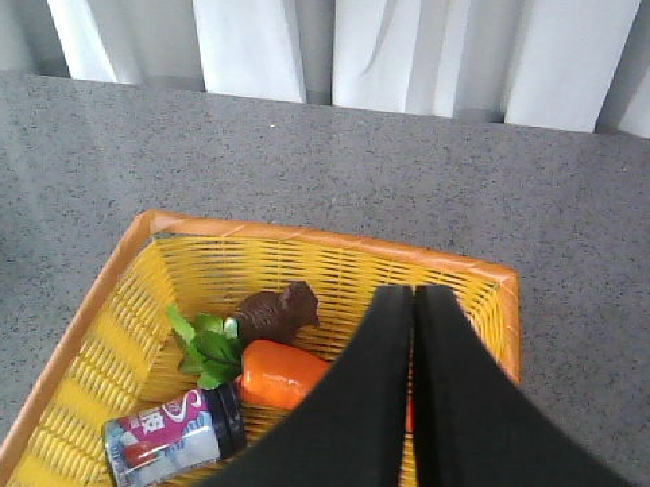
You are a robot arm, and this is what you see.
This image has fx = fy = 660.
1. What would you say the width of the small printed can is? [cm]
4.2
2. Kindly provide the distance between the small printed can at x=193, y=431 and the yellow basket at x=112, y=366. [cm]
7.8
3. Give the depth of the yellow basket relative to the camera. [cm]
44.2
